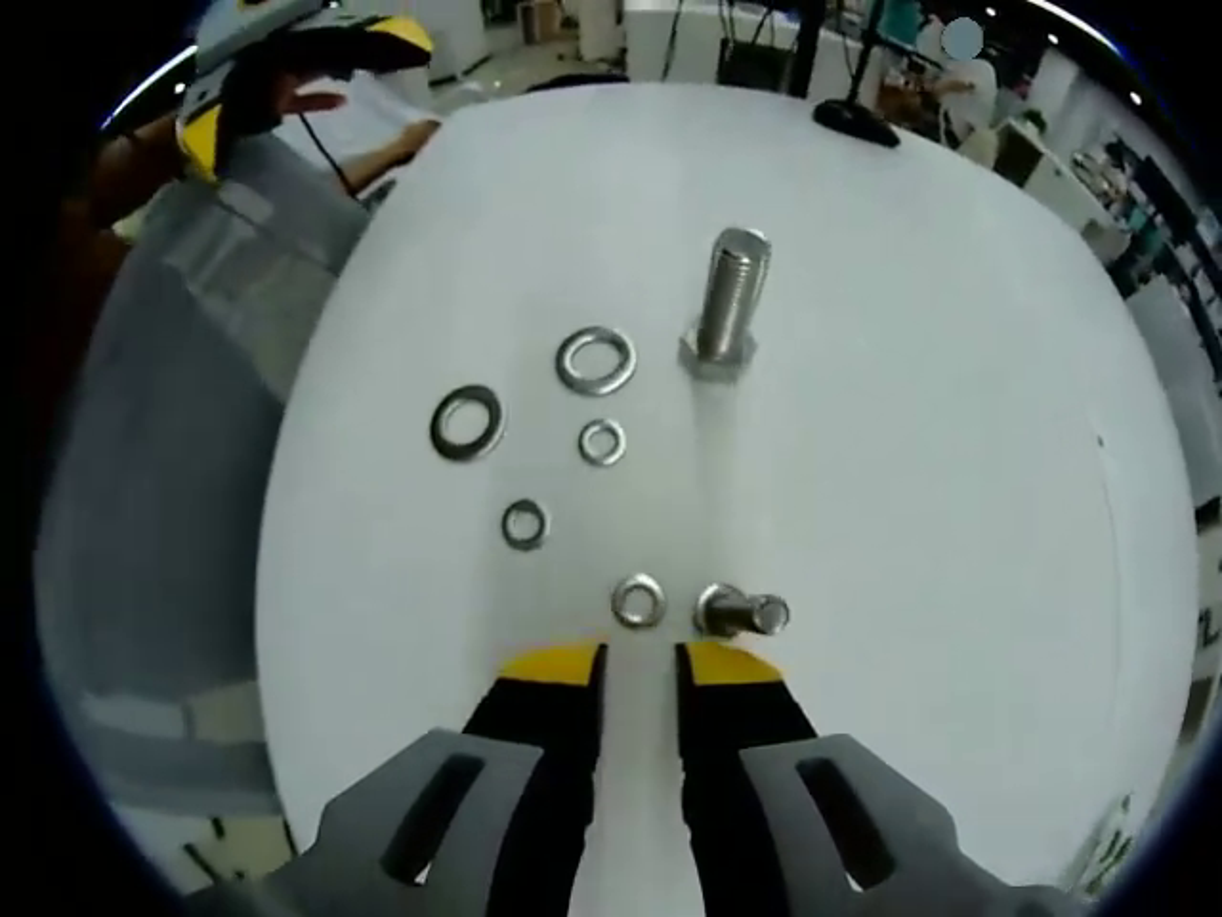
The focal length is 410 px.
1. Grasp planning: width of the small washer? No need to be exact.
Edge to edge, the small washer spans 2 cm.
2. What's the depth to the small washer? No need to be exact.
Looking through the camera, the small washer is about 14 cm away.
